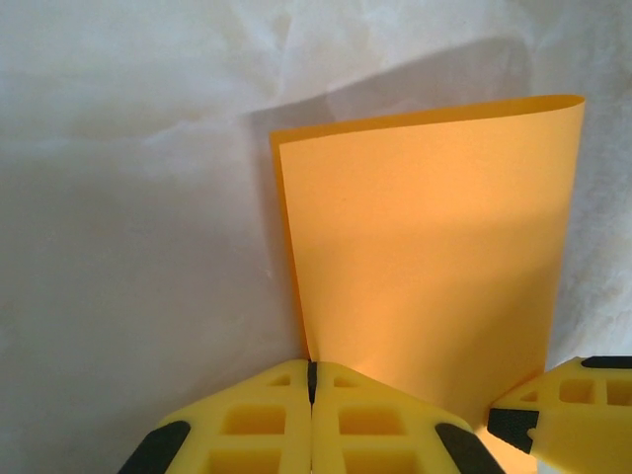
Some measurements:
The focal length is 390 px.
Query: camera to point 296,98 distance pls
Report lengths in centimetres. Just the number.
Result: 8.1
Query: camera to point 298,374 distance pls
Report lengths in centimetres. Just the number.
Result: 8.3
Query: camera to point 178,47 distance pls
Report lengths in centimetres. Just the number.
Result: 6.7
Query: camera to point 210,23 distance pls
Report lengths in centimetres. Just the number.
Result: 6.9
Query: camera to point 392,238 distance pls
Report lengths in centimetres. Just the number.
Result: 9.6
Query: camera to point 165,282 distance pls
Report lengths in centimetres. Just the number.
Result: 7.4
